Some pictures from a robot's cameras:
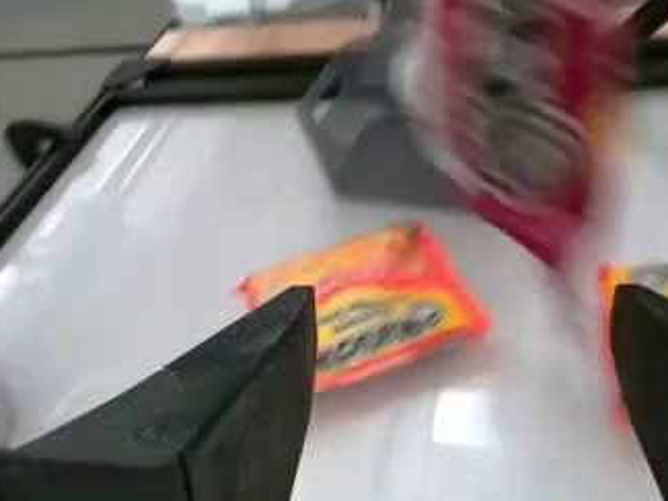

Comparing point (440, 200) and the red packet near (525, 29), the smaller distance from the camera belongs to the red packet near (525, 29).
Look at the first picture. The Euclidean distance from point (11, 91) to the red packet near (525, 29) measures 310 cm.
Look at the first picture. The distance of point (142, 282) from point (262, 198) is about 12 cm.
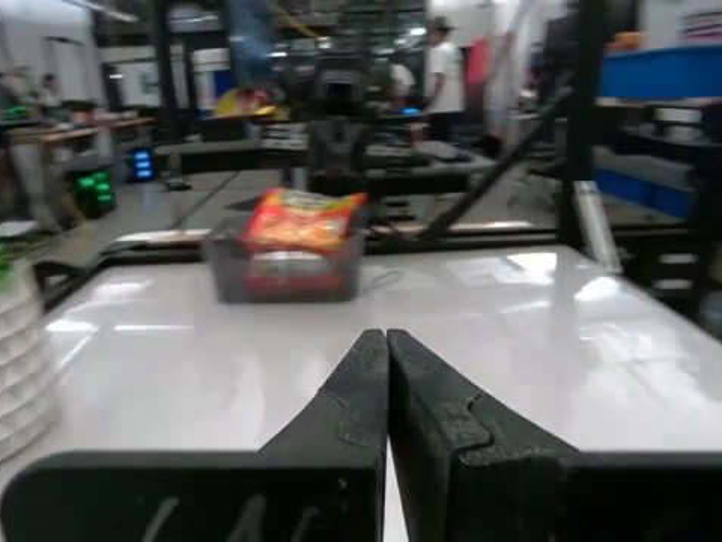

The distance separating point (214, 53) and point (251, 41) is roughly 17 cm.
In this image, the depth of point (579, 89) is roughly 70 cm.
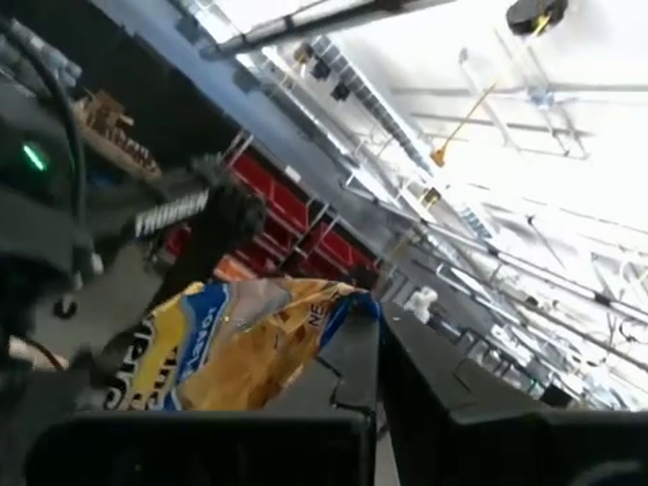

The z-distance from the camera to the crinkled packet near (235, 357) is 11 cm.
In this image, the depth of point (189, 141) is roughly 422 cm.
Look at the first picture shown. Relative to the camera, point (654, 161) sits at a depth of 51 cm.
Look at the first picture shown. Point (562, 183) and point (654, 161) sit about 48 cm from each other.
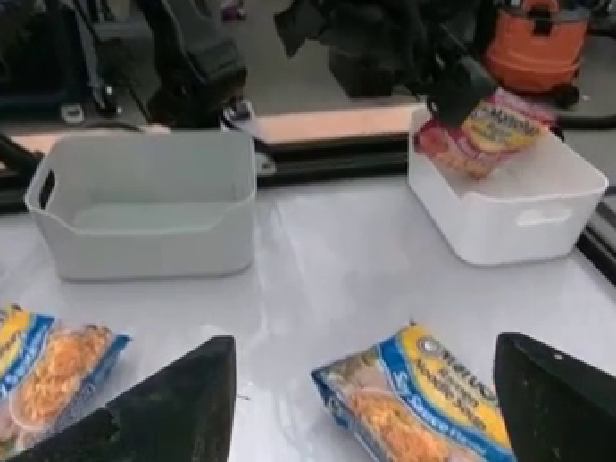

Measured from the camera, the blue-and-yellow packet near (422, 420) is 37 cm away.
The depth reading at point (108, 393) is 42 cm.
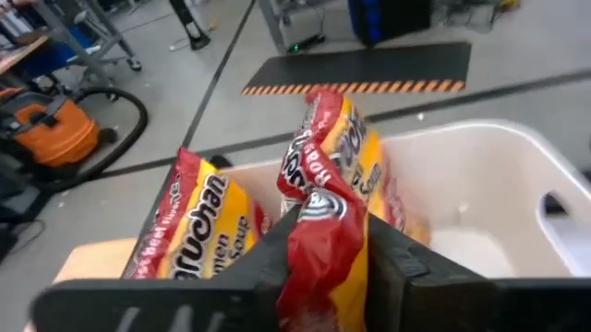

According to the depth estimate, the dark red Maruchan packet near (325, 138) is 10 cm from the camera.
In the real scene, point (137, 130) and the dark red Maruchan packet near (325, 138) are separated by 251 cm, point to point.
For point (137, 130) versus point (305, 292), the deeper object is point (137, 130).
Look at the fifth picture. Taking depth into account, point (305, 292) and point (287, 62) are 237 cm apart.
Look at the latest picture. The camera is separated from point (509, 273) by 17 cm.
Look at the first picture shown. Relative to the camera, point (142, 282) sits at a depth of 54 cm.
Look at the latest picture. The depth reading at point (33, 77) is 269 cm.
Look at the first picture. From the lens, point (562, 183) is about 9 cm away.
